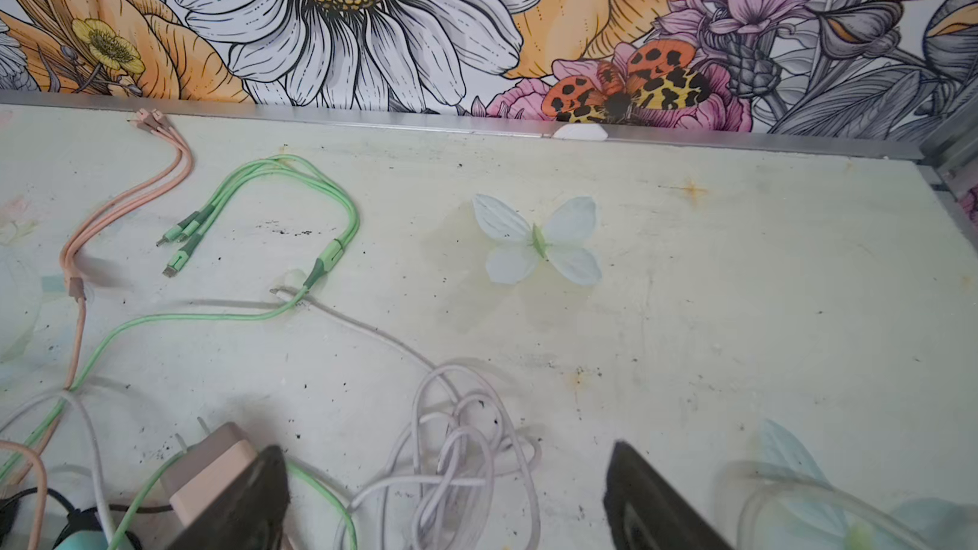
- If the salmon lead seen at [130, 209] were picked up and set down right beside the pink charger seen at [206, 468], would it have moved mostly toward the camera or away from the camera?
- Toward the camera.
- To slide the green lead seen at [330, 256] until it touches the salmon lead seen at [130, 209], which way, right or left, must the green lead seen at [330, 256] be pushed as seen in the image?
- Left.
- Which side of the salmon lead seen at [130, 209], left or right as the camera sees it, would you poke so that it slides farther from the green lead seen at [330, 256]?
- Right.
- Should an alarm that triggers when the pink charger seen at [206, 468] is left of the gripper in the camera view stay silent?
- No.
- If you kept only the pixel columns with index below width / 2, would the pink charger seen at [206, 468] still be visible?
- Yes.
